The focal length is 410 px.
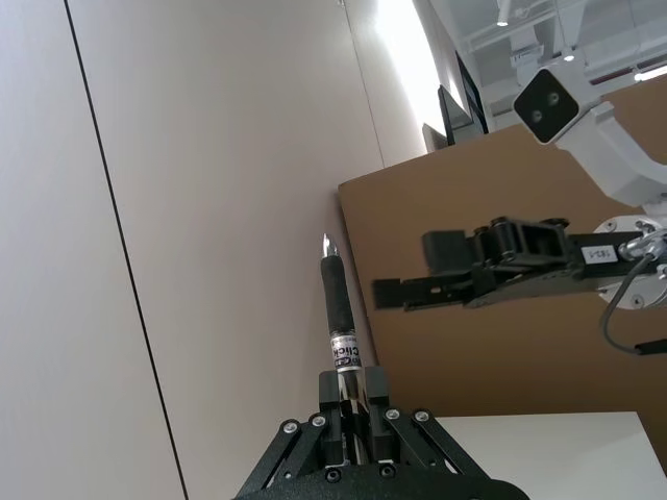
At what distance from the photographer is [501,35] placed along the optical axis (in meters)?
2.959

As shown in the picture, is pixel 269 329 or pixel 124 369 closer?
pixel 124 369

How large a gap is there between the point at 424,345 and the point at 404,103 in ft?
3.420

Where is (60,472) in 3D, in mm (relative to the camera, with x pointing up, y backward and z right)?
(-216, -383, -258)

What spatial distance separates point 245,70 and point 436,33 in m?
2.072

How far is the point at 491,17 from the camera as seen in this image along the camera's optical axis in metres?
2.703

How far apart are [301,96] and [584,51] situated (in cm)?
324.9

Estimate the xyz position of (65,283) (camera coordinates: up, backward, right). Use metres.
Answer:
(-0.041, -0.419, -0.278)

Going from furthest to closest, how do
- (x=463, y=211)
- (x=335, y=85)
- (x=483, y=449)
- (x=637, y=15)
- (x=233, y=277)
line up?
(x=637, y=15) → (x=335, y=85) → (x=463, y=211) → (x=483, y=449) → (x=233, y=277)

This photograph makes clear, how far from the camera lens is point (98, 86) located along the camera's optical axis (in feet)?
1.609

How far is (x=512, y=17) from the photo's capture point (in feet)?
9.221

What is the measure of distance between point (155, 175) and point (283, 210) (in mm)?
280

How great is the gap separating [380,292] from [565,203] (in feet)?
2.199

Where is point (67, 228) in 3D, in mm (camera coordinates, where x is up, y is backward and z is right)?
(16, -430, -283)

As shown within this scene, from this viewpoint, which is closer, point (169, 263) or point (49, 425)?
point (49, 425)

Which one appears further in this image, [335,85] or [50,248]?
[335,85]

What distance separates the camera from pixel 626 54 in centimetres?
309.0

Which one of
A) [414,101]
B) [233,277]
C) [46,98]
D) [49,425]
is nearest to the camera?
[49,425]

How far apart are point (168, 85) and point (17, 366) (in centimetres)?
40.5

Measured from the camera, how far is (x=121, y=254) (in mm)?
478

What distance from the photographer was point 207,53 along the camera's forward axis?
26.54 inches

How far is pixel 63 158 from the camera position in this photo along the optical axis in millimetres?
439

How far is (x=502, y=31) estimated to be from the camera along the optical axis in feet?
9.639
